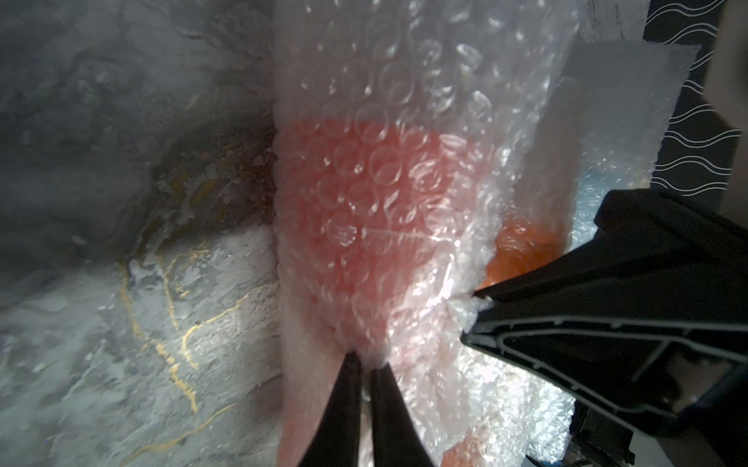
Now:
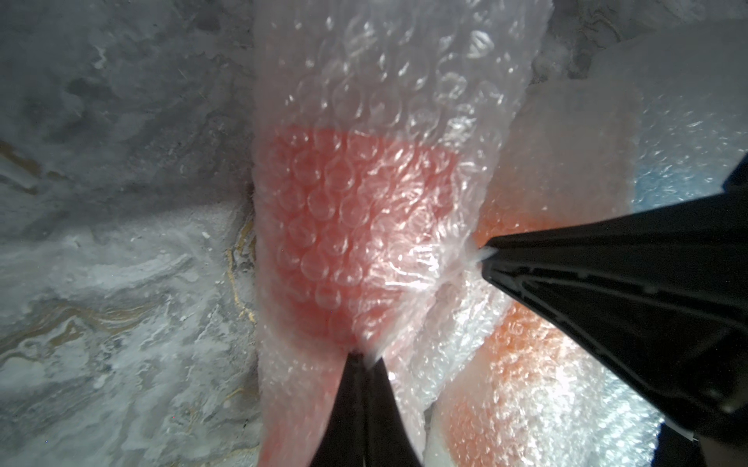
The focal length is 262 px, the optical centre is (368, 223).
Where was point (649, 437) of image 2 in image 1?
[568, 405]
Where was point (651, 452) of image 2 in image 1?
[569, 418]
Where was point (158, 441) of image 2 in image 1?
out of view
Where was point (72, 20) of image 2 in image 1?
out of view
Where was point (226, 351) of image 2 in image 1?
[120, 407]
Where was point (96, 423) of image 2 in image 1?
out of view
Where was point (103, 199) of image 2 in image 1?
out of view
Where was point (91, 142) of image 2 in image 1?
out of view
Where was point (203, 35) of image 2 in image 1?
out of view
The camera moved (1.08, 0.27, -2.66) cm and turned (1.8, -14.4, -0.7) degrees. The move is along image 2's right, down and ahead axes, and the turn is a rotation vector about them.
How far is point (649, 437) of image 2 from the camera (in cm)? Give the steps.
Same point in image 1: (568, 405)
Lens distortion: small, but non-square pixels can throw off triangulation
Estimated depth ≈ 18.4 cm
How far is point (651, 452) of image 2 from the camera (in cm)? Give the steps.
Same point in image 1: (569, 418)
Lens distortion: small, but non-square pixels can throw off triangulation
Estimated depth ≈ 18.5 cm
